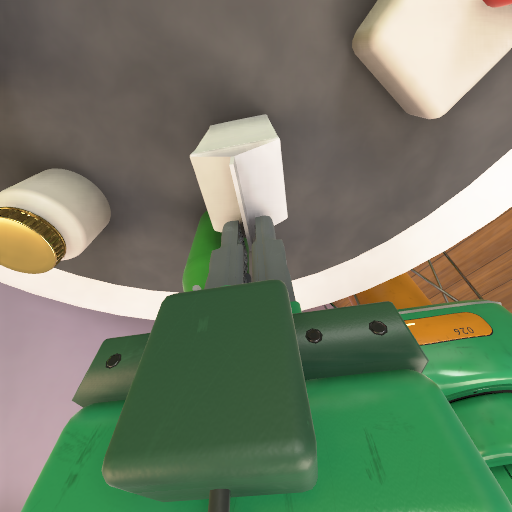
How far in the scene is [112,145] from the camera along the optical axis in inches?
8.86

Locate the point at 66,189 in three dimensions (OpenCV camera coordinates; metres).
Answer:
(-0.176, -0.062, 0.217)

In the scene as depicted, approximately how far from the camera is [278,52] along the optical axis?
18.8cm

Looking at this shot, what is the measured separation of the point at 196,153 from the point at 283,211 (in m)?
0.07

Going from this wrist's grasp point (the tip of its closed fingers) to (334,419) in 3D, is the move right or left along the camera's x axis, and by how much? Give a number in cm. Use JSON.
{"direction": "right", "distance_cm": 2.0}

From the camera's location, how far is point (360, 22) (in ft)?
0.59

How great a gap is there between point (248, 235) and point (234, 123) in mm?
122

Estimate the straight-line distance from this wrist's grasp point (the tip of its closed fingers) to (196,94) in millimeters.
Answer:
143

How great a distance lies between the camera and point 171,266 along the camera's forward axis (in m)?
0.32

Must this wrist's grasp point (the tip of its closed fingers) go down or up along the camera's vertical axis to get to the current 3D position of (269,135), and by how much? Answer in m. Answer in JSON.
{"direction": "up", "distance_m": 0.061}

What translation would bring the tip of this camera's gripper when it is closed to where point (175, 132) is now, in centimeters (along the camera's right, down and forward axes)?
(-7.2, -10.3, 6.2)

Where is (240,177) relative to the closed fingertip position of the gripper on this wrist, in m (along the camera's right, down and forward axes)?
(-0.005, -0.030, -0.027)

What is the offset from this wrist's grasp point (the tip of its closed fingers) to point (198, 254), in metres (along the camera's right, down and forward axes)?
(-0.046, 0.012, 0.043)

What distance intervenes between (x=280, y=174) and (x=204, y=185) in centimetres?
4.8

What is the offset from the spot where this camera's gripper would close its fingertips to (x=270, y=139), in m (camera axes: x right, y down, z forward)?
(0.012, -0.054, -0.022)

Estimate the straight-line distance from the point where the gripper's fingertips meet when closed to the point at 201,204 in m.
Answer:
0.13

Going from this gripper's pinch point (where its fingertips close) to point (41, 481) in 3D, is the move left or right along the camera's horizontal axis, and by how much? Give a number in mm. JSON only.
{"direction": "left", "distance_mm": 43}

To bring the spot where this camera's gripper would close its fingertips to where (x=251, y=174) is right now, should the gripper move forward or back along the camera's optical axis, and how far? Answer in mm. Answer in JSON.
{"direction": "back", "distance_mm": 24}

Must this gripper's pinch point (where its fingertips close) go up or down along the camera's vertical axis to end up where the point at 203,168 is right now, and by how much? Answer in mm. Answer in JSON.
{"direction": "up", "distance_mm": 39}

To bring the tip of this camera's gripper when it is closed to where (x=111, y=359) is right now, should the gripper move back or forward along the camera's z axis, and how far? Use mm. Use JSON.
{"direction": "back", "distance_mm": 86}
